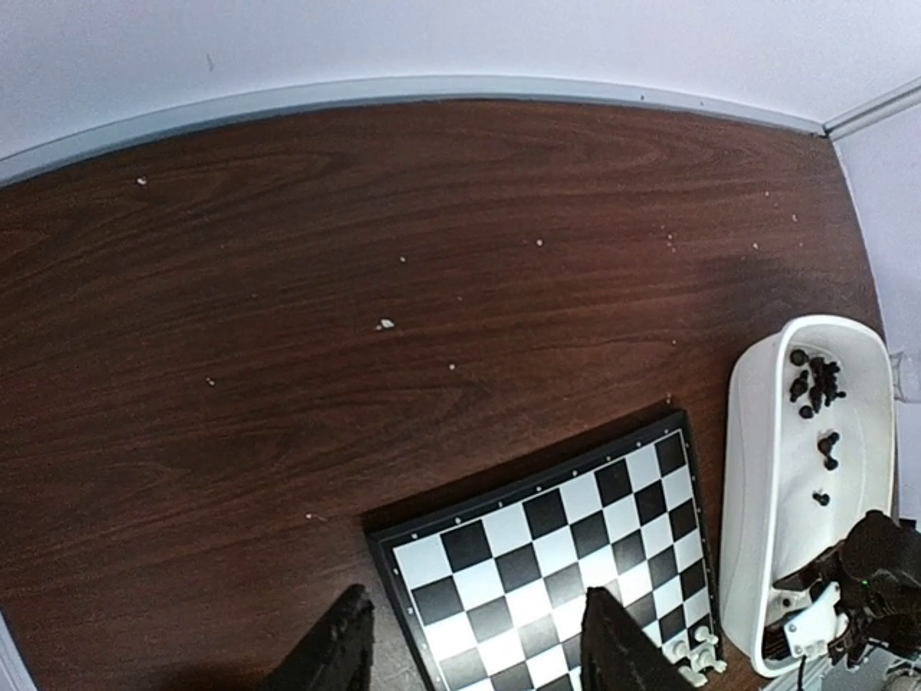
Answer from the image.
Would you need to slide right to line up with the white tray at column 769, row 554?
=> yes
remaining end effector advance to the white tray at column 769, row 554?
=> Projected onto the approach axis, the distance from the fingertips to the white tray at column 769, row 554 comes to 17.6 centimeters.
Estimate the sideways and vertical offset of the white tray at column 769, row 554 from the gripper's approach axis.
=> To line the gripper up with the white tray at column 769, row 554 in its own frame, it should move 24.6 centimeters right and 20.0 centimeters down.
